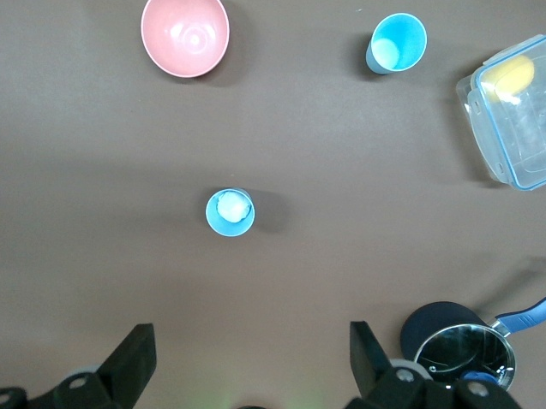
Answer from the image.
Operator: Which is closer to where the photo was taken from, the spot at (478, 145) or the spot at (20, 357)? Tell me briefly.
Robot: The nearer one is the spot at (478, 145).
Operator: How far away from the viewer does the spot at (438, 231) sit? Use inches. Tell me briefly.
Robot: 23.2 in or so.
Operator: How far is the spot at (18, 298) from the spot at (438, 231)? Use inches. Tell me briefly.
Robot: It's about 32.4 in.
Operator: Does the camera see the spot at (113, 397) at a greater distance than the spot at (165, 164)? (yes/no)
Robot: no
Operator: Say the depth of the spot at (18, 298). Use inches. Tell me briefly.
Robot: About 26.1 in.
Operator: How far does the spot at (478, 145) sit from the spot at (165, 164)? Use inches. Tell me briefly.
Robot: About 20.6 in apart.
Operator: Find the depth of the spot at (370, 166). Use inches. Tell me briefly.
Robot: Maybe 22.6 in.
